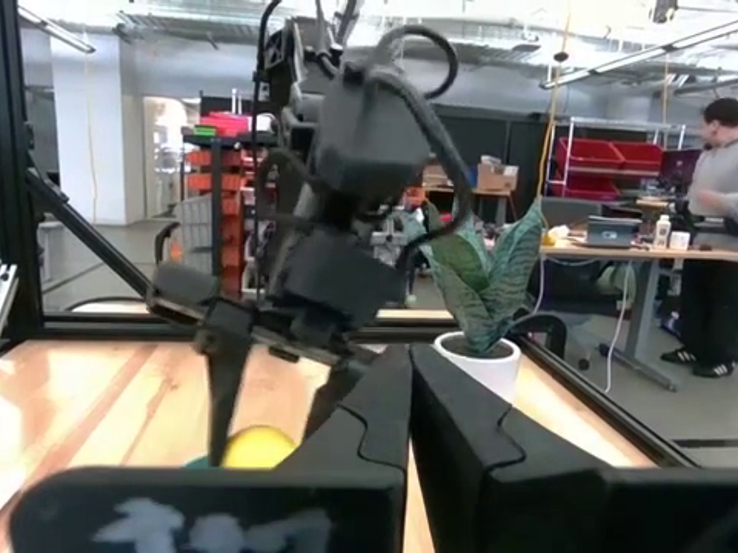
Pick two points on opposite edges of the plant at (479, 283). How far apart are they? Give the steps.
Real size ≈ 10.1 cm
Endpoints: (444, 299), (537, 259)
Size in the image = sqrt((537 - 444)^2 + (299 - 259)^2) = 101 px
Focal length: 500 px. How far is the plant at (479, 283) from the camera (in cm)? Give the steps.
Depth = focal length * real size / size in the image = 500 * 10.1 / 101 = 50.0 cm
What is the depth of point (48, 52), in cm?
488.6
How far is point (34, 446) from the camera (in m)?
0.446
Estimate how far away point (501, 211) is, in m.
4.708
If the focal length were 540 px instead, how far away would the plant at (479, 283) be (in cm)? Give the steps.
Depth = focal length * real size / size in the image = 540 * 10.1 / 101 = 54.0 cm
